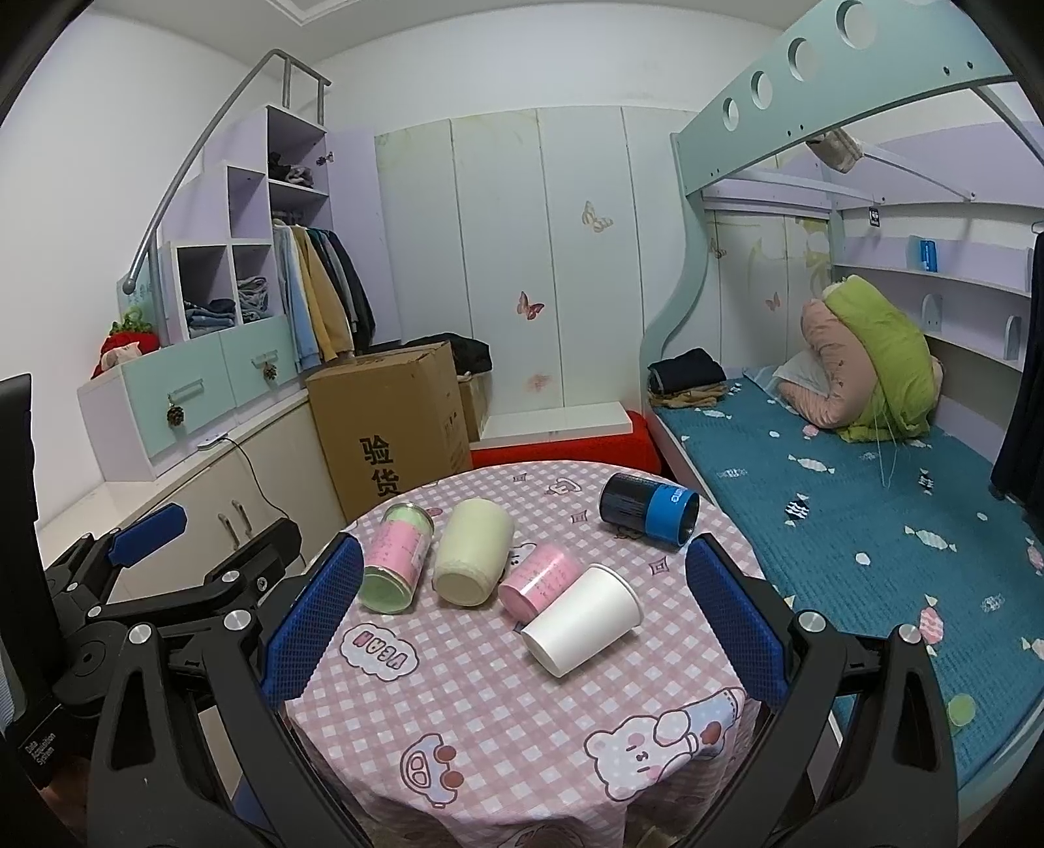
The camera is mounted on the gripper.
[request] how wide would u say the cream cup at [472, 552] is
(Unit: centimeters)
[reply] 7.6cm
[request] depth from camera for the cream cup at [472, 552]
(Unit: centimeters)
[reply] 38.5cm
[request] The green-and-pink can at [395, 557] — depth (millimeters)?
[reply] 392mm
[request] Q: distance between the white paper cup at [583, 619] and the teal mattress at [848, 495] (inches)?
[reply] 39.7in
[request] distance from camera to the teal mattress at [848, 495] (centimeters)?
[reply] 82.7cm
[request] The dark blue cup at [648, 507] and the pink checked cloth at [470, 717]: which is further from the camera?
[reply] the dark blue cup
